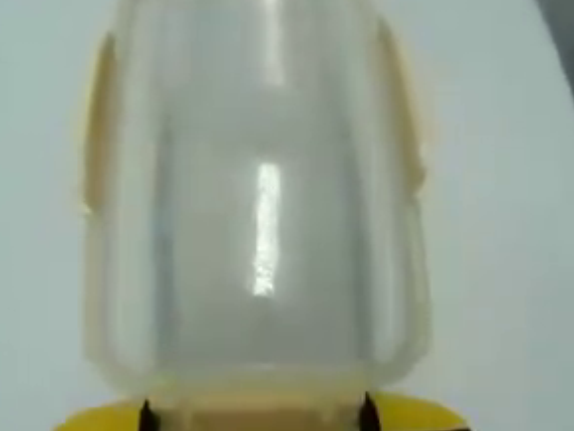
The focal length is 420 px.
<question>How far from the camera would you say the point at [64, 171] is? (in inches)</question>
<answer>About 9.0 in from the camera.</answer>
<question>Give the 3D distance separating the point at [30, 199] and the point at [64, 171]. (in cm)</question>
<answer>I get 2.8 cm.</answer>
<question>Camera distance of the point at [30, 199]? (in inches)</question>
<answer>8.8 in from the camera.</answer>
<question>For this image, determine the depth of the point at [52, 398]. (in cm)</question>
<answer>I'd say 19.5 cm.</answer>
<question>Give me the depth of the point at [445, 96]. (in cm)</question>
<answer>Approximately 24.7 cm.</answer>
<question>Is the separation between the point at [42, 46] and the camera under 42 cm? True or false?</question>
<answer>true</answer>
